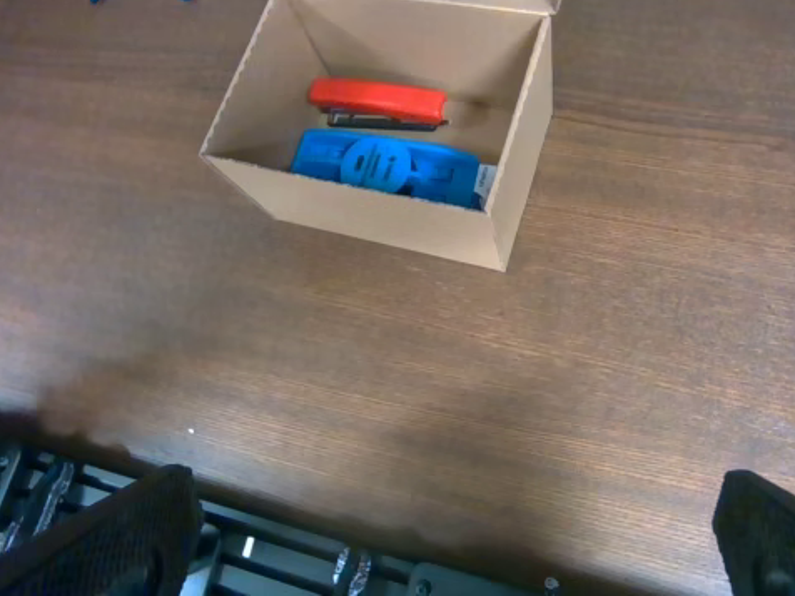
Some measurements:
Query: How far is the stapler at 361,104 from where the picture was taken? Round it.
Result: About 16 inches.
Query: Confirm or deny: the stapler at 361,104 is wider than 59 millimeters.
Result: no
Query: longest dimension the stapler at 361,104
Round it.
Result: Roughly 4 inches.
